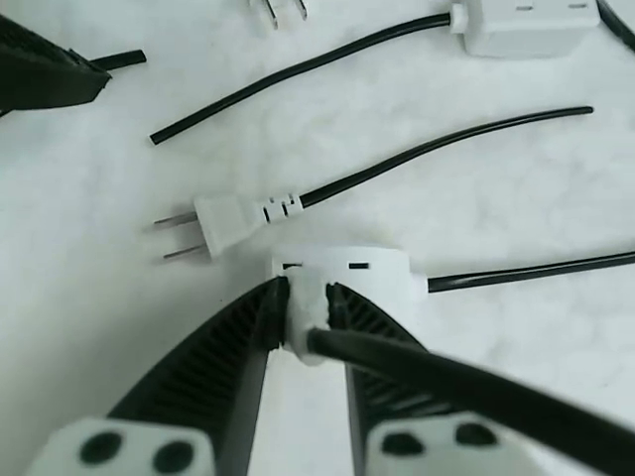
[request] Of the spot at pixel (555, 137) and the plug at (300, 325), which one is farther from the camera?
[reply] Looking at the plug at (300, 325) and the spot at pixel (555, 137), the one further back is the spot at pixel (555, 137).
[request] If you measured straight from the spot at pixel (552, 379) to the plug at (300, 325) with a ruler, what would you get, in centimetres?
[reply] The spot at pixel (552, 379) and the plug at (300, 325) sit about 10.5 centimetres from each other.
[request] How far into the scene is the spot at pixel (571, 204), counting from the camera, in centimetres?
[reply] The spot at pixel (571, 204) lies at roughly 18.3 centimetres from the camera.
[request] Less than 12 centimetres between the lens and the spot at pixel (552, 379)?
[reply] no
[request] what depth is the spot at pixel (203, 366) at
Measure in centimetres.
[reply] Relative to the camera, the spot at pixel (203, 366) sits at a depth of 9.7 centimetres.
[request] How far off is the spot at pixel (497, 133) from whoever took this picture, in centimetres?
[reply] The distance between the lens and the spot at pixel (497, 133) is 18.8 centimetres.
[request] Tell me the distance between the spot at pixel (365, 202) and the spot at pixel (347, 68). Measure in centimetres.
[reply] The real-world distance between the spot at pixel (365, 202) and the spot at pixel (347, 68) is approximately 6.0 centimetres.
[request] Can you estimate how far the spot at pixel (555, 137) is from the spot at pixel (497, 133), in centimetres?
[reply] A straight line from the spot at pixel (497, 133) to the spot at pixel (555, 137) would be 2.5 centimetres long.
